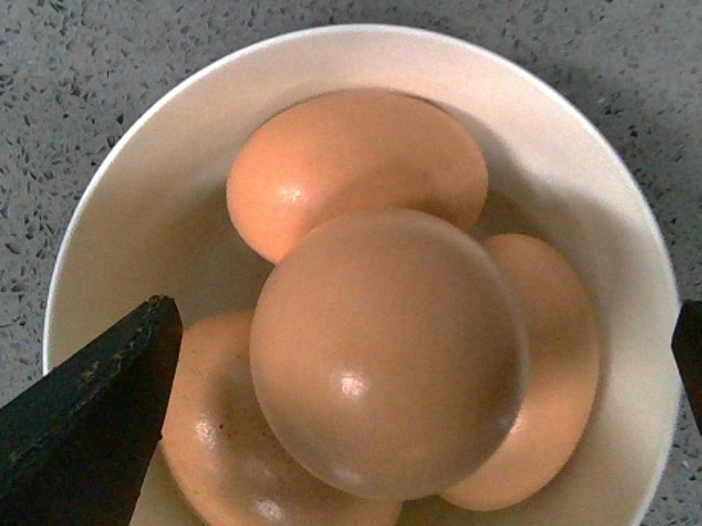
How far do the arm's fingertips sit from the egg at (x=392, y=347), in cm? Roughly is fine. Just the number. 2
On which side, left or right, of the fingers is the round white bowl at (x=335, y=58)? left
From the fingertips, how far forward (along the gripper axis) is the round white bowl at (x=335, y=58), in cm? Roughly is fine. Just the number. 5
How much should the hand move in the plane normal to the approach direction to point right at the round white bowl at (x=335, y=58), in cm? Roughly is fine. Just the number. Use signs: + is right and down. (-1, -3)
